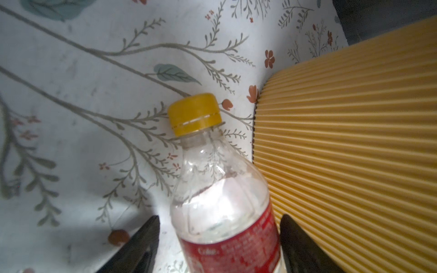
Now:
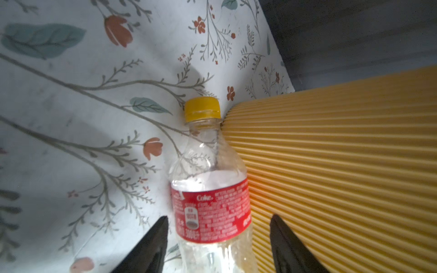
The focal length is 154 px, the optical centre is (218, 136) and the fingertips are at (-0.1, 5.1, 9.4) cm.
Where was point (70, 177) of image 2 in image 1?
[101, 148]
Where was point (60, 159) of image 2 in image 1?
[89, 130]
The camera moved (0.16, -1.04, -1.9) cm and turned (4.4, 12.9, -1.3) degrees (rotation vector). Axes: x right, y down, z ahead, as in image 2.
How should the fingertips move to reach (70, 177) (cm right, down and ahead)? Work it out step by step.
In image 1: (101, 148)
Lens distortion: small
With the camera's turn undone = (101, 148) rotated by (-4.4, -12.9, 1.3) degrees = (31, 161)
Disparity in x = 31 − 70 = -39 px
Pixels from centre = 31 − 218 = -187 px
Depth = (focal length × move right − pixels from centre × move ahead) / disparity = (154 × 0.16 − (-187) × (-1.9)) / (-39) = (24.64 − 355.3) / (-39) = -330.66 / (-39) = 8.5 cm
Right of the camera ≈ -8.2 cm
Down from the camera ≈ 2.1 cm
Offset = (right, down, depth) − fingertips = (-8.2, 2.1, 8.5) − (-0.1, 5.1, 9.4) = (-8.1, -3.0, -0.9) cm
Would the fingertips close on that exact spot? no
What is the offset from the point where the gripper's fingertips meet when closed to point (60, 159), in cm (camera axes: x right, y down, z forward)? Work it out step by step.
In image 1: (89, 130)
Lens distortion: small
With the camera's turn undone = (89, 130) rotated by (-4.4, -12.9, 1.3) degrees = (15, 138)
Disparity in x = 15 − 60 = -45 px
Pixels from centre = 15 − 218 = -203 px
Depth = (focal length × move right − pixels from centre × move ahead) / disparity = (154 × 0.16 − (-203) × (-1.9)) / (-45) = (24.64 − 385.7) / (-45) = -361.06 / (-45) = 8.0 cm
Right of the camera = (x − centre x) × depth / focal length = (60 − 218) × 8.0 / 154 = -8.2 cm
Down from the camera = (y − centre y) × depth / focal length = (159 − 136) × 8.0 / 154 = 1.2 cm
Offset = (right, down, depth) − fingertips = (-8.2, 1.2, 8.0) − (-0.1, 5.1, 9.4) = (-8.1, -3.9, -1.4) cm
Would the fingertips close on that exact spot? no
